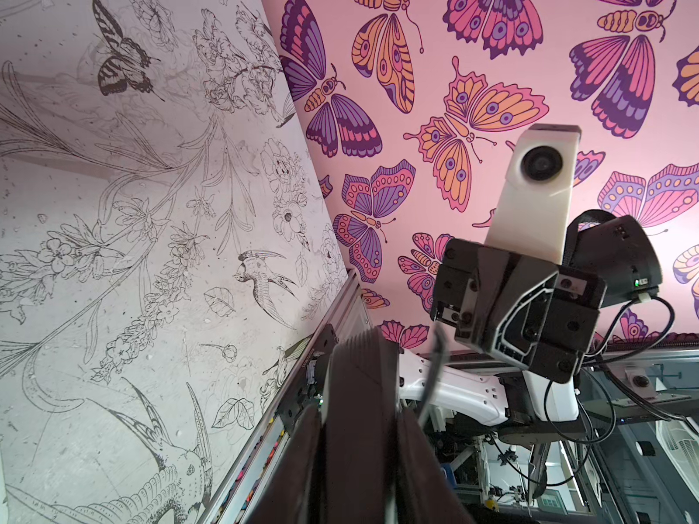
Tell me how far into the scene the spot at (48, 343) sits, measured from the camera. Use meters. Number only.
0.218
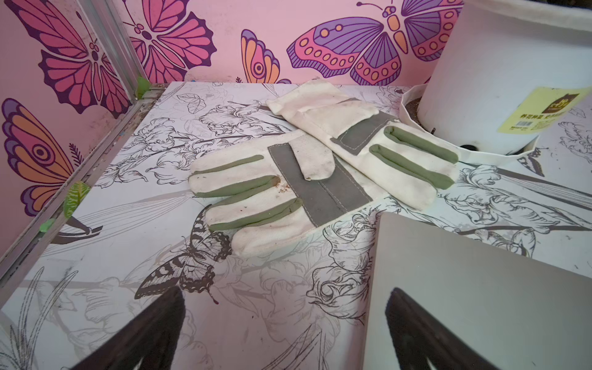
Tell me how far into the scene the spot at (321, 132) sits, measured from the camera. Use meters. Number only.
0.253
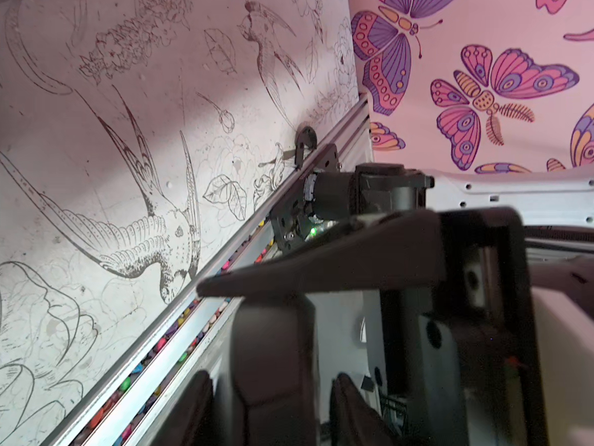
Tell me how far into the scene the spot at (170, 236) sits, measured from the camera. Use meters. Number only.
0.262
